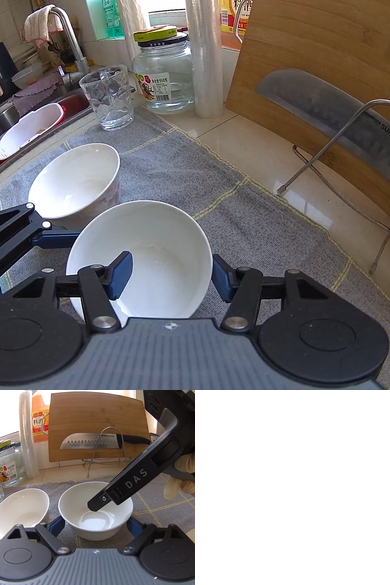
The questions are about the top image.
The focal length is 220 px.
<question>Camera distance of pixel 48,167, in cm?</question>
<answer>22</answer>
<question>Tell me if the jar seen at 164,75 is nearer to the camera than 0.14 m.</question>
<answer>No.</answer>
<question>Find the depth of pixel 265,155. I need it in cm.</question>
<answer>28</answer>
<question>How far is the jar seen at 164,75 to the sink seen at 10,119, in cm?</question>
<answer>80</answer>
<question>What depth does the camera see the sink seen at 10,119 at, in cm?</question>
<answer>65</answer>
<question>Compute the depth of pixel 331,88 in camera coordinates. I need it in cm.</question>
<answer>16</answer>
